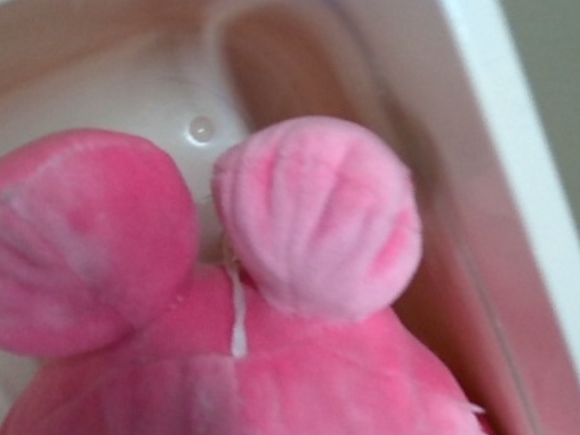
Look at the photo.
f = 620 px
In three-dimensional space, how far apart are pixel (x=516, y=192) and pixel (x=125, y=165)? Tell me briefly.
The distance is about 10.2 cm.
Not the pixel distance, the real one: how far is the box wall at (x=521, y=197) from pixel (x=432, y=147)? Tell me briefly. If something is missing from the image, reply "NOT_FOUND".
Close to 3.4 cm.
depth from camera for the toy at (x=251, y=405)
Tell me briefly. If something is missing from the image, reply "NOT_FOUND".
The toy at (x=251, y=405) sits about 16.1 cm away.
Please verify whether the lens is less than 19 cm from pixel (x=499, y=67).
yes
